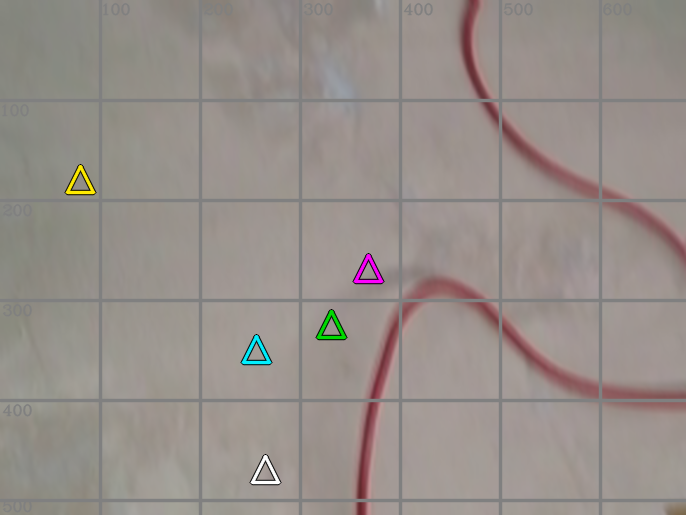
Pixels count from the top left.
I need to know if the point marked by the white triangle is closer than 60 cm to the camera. Yep.
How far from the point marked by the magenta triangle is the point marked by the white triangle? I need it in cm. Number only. 7.5
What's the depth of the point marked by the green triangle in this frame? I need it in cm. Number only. 30.3
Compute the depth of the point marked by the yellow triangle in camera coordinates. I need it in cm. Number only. 28.4
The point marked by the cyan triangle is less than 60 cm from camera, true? Yep.
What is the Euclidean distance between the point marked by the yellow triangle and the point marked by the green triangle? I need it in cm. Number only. 8.9
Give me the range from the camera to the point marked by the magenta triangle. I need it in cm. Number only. 31.3
